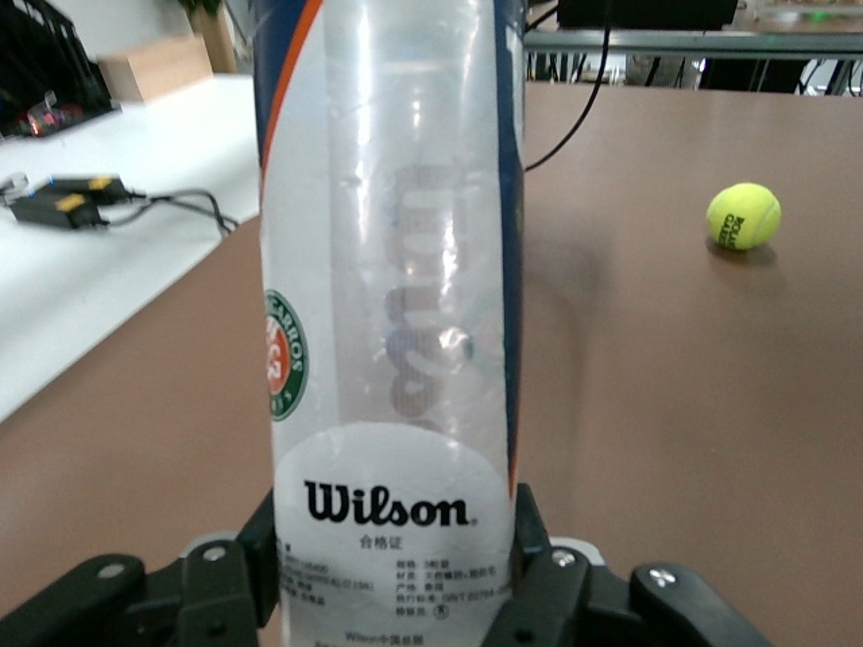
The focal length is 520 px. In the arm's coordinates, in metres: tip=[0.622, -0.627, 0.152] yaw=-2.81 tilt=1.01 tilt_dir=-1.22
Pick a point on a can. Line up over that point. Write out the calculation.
Can: pixel (391, 270)
Where the gripper would land: (402, 527)
Gap right in the picture ≈ 0.007 m (measured parallel to the ground, though from here the point appears left of the landing spot)
Gap up in the picture ≈ -0.005 m (measured parallel to the ground, though from here the point appears above the landing spot)
Picture right, in the arm's axes = (cos(yaw), sin(yaw)) = (cos(-2.81), sin(-2.81)) = (-0.946, -0.326)
Picture up, in the arm's axes = (-sin(yaw), cos(yaw)) = (0.326, -0.946)
Move = gap right * picture right + gap up * picture up = 0.007 * (-0.946, -0.326) + (-0.005) * (0.326, -0.946) = (-0.008, 0.002) m
Goal = tip + move = (0.622, -0.627) + (-0.008, 0.002) = (0.614, -0.625) m
Distance to move = sqrt((-0.008)^2 + 0.002^2) = 0.008 m
Lined up to begin with (within 0.02 m)? 0.008 < 0.02, so yes
